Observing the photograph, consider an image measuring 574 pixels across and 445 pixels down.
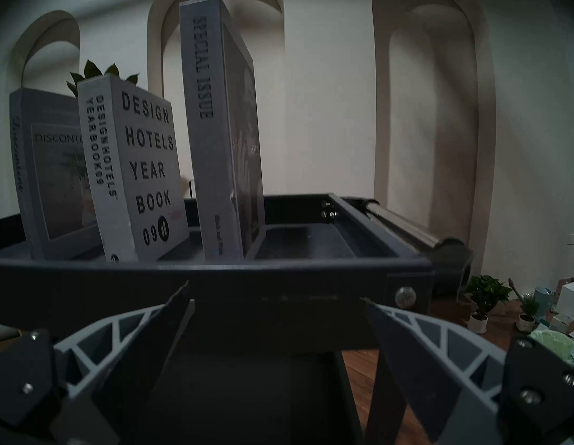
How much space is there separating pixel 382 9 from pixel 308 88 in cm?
79.2

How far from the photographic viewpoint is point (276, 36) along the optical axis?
148.8 cm

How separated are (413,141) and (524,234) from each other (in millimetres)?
1020

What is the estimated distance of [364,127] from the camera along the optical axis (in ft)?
4.695

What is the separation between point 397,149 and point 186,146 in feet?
4.458

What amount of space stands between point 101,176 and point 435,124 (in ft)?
6.152

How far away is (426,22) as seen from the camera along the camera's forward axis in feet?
4.802

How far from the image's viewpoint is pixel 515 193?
1495 millimetres

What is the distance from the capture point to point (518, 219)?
153.2 cm

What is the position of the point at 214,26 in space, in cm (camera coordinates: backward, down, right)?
(-20.8, -17.4, -6.3)

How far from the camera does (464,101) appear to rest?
5.130 ft

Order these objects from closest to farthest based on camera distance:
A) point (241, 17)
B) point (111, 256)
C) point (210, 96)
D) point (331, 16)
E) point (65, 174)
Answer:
point (210, 96) → point (111, 256) → point (65, 174) → point (331, 16) → point (241, 17)

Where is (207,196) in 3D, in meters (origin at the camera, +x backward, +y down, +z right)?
(-0.243, -0.025, -0.076)

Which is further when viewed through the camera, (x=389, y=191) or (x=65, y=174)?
(x=389, y=191)

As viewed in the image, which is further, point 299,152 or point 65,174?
point 299,152

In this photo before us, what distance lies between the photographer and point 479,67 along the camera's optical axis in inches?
58.29

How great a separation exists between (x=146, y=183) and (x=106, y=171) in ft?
0.175

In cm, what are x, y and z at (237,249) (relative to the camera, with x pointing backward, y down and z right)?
(-25.6, 2.7, -5.0)

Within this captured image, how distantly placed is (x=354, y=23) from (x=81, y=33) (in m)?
1.671

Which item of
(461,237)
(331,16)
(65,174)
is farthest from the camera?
(461,237)

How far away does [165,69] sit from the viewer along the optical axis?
1.526 meters

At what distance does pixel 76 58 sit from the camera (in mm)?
1467
